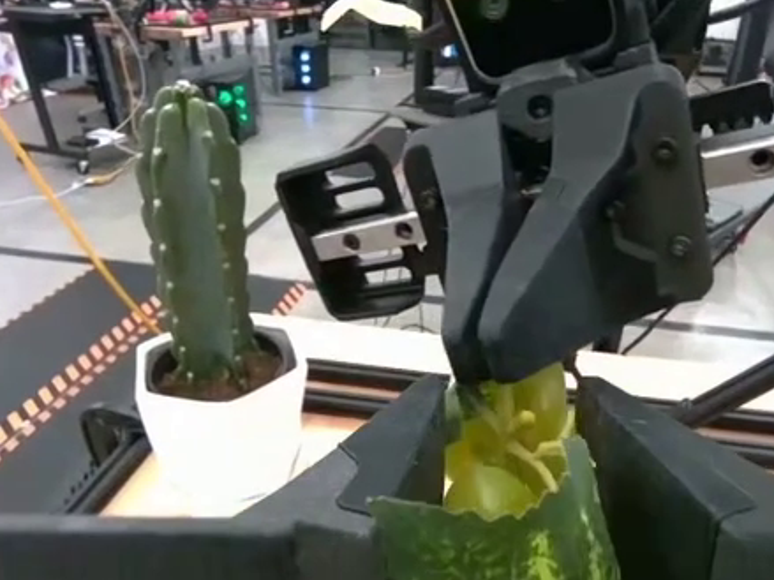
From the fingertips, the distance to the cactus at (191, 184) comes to 32.7 centimeters.
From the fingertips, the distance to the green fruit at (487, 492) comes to 1.7 centimeters.
